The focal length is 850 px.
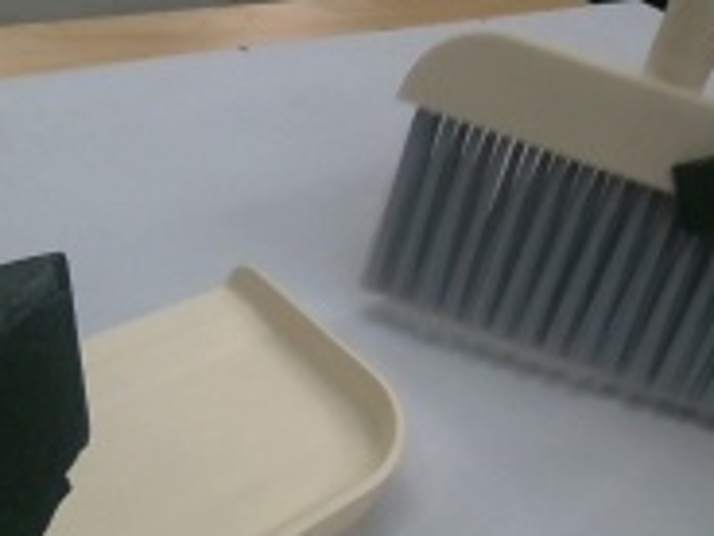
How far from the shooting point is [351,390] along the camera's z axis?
257 millimetres

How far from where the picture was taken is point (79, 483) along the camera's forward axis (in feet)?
0.738

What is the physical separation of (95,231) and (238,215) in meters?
0.056

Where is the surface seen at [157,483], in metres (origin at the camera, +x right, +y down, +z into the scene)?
(-0.053, 0.058, 0.230)

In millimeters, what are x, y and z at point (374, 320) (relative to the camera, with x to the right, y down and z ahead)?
(7, 19, 304)

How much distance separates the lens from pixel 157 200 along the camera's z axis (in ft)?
1.124

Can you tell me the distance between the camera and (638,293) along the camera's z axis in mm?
271

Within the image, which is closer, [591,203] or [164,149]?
[591,203]

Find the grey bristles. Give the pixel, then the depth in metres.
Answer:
[595,277], 0.275 metres

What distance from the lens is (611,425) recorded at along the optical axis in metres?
0.280

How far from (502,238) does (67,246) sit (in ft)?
0.507

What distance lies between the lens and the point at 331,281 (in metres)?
0.318

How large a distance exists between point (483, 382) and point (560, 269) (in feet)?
0.154

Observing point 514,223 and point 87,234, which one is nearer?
point 514,223

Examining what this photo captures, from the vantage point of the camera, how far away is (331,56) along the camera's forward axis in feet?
1.617

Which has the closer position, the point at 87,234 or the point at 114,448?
the point at 114,448

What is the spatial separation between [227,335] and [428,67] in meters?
0.108

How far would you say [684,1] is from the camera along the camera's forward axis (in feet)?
0.812
